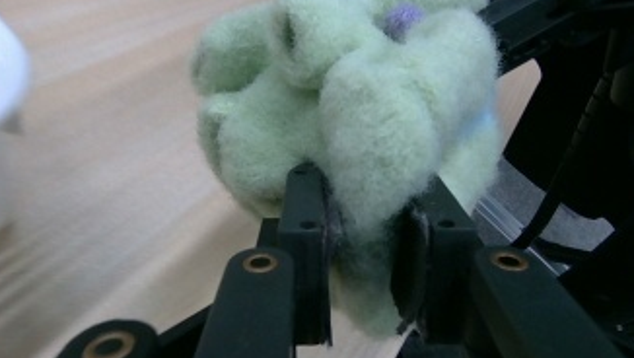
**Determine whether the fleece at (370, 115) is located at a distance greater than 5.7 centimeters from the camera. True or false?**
true

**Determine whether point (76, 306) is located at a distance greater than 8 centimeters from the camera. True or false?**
true

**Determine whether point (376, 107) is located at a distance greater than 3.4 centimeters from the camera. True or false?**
true

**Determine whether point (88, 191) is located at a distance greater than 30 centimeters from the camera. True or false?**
false

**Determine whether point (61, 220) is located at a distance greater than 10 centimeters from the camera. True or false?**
true

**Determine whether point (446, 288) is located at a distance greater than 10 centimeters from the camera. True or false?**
false

